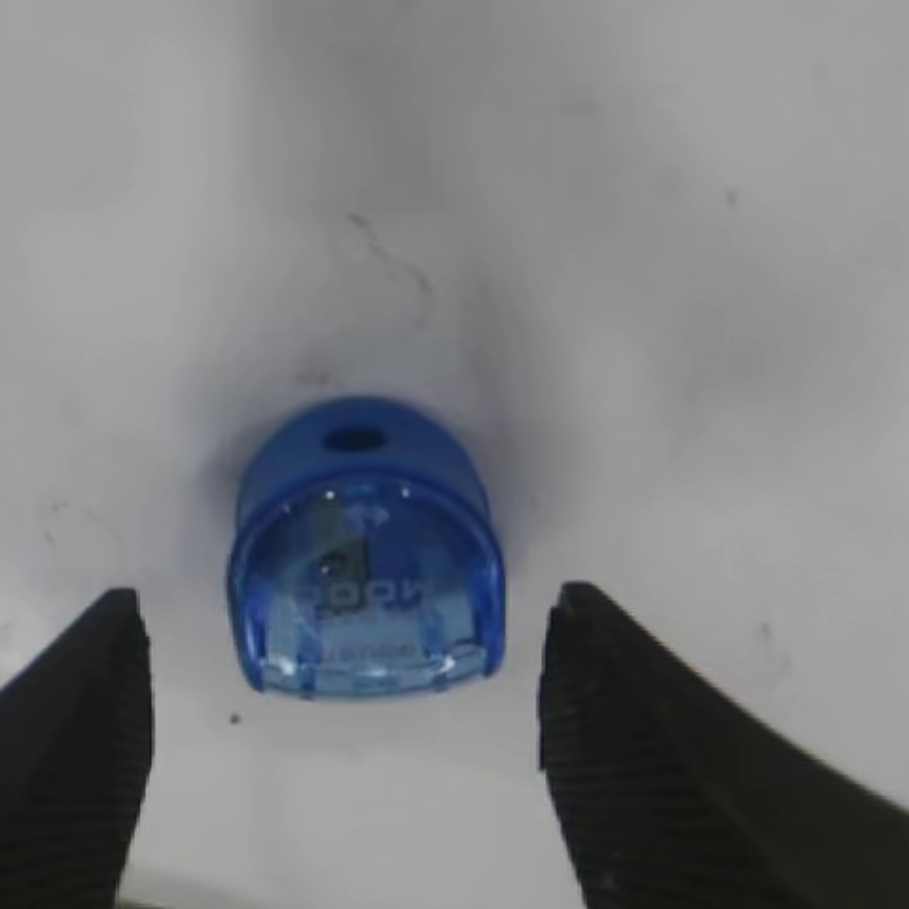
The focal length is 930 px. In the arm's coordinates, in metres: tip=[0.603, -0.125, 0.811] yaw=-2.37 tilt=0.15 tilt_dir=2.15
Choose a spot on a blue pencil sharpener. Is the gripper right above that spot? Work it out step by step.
Blue pencil sharpener: pixel (368, 550)
Where the gripper would land: (341, 613)
Offset right in the picture ~ 0.003 m
Offset up in the picture ~ 0.012 m
Picture right, in the arm's axes = (cos(yaw), sin(yaw)) = (cos(-2.37), sin(-2.37)) = (-0.717, -0.697)
Picture up, in the arm's axes = (-sin(yaw), cos(yaw)) = (0.697, -0.717)
Move = offset right * picture right + offset up * picture up = 0.003 * (-0.717, -0.697) + 0.012 * (0.697, -0.717) = (0.006, -0.011) m
Goal = tip + move = (0.603, -0.125) + (0.006, -0.011) = (0.609, -0.136) m
Length of the move = sqrt(0.006**2 + (-0.011)**2) = 0.013 m
Lined up (within 0.02 m)? 0.013 < 0.02, so yes
